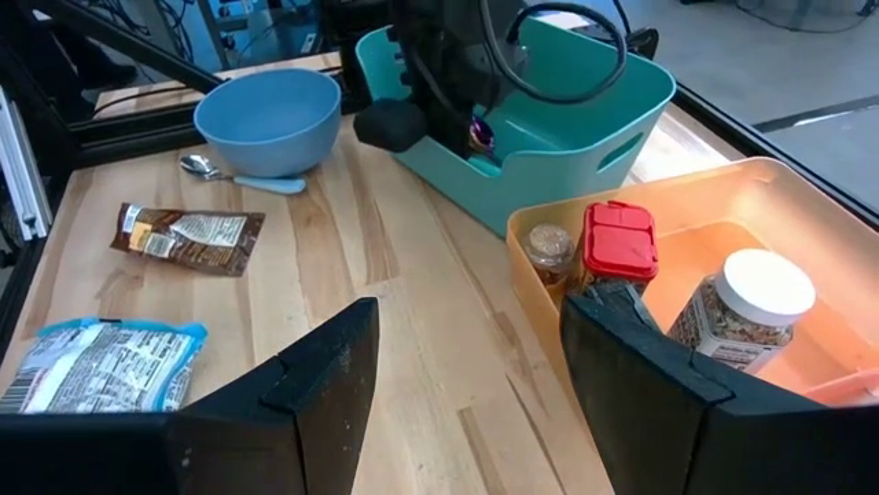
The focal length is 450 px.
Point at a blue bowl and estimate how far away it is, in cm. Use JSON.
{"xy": [269, 116], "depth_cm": 51.7}
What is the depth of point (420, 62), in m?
0.380
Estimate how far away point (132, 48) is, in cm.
45.0
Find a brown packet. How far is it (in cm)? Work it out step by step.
Pixel: (199, 239)
Opposite edges: (115, 235), (253, 245)
Apparent size = √((253 - 115)² + (245 - 235)²) = 138 px
Physical size ≈ 12.1 cm
Depth = focal length × physical size / apparent size = 450 × 12.1 / 138 = 39.5 cm
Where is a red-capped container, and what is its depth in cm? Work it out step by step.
Pixel: (618, 259)
Opposite edges: (583, 246), (655, 248)
Apparent size = √((655 - 583)² + (248 - 246)²) = 72 px
Physical size ≈ 4.7 cm
Depth = focal length × physical size / apparent size = 450 × 4.7 / 72 = 29.4 cm
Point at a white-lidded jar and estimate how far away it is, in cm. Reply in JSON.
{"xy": [749, 303], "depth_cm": 23.6}
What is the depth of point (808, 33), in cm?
259.5
